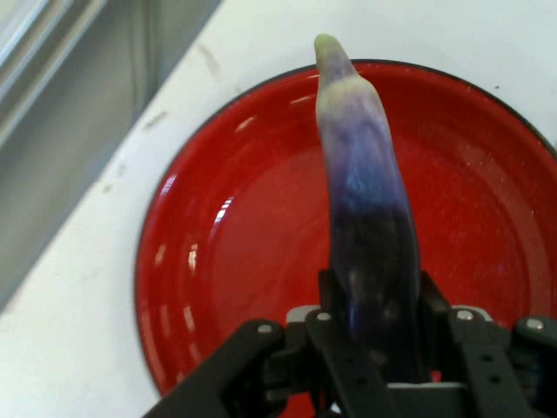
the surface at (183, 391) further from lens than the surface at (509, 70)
no
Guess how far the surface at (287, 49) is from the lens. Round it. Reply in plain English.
Looks like 34cm.
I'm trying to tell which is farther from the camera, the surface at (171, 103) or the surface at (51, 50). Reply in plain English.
the surface at (51, 50)
